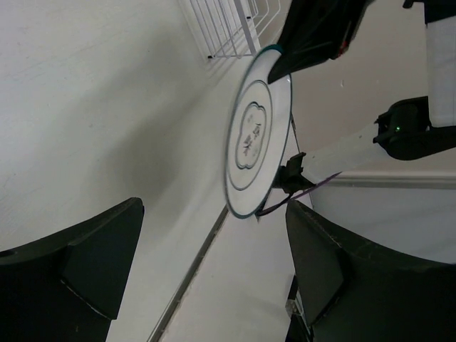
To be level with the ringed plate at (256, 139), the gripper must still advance 14.7 centimeters.
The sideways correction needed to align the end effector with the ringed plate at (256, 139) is 4.2 centimeters to the right.
